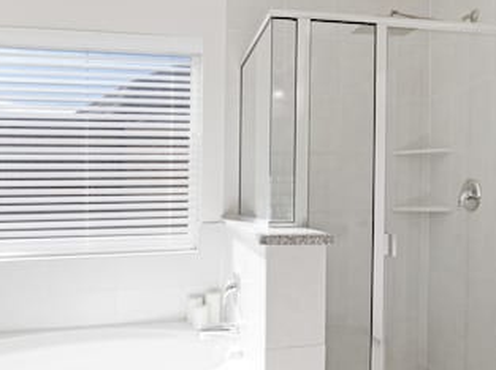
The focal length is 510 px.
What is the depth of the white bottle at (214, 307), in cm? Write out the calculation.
Opposite edges: (213, 288), (213, 326)
True size: about 18.6 cm
Size in the image = 326 - 288 = 38 px
Depth = focal length * true size / size in the image = 510 * 18.6 / 38 = 249.6 cm
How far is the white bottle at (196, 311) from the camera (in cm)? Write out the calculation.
Opposite edges: (196, 293), (198, 328)
True size: about 17.7 cm
Size in the image = sqrt((198 - 196)^2 + (328 - 293)^2) = 35 px
Depth = focal length * true size / size in the image = 510 * 17.7 / 35 = 257.9 cm
